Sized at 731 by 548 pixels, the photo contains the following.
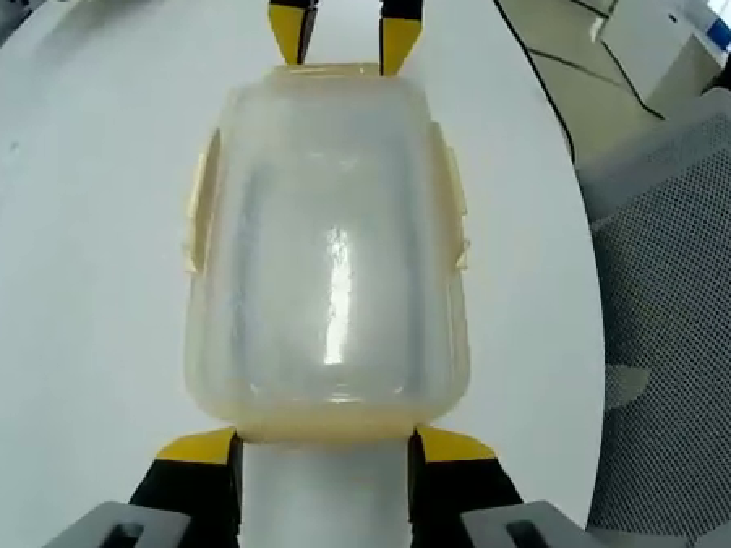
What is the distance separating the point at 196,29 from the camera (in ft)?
0.949

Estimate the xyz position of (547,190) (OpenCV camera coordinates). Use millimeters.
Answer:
(143, -64, 236)

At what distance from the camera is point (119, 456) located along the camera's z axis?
155mm

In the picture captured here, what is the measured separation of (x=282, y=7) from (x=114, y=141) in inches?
8.03

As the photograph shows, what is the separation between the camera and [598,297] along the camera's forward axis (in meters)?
0.210

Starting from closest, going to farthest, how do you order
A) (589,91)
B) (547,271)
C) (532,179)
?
(547,271) < (532,179) < (589,91)

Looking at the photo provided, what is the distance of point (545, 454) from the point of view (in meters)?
0.173

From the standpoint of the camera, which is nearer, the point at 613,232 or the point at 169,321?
the point at 169,321

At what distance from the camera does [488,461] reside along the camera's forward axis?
0.276 ft

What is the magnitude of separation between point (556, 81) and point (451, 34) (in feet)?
5.765

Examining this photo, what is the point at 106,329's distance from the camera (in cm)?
18.1

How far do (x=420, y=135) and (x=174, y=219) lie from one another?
0.174 m

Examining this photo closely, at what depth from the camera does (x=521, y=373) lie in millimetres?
190

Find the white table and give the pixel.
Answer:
(44, 234)

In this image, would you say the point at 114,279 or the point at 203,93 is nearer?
the point at 114,279

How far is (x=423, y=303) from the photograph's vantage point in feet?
0.568

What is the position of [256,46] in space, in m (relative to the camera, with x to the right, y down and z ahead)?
(-0.105, -0.228, 0.276)

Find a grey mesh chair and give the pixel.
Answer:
(692, 299)

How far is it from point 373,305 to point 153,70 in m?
0.337

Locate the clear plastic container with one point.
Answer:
(320, 258)
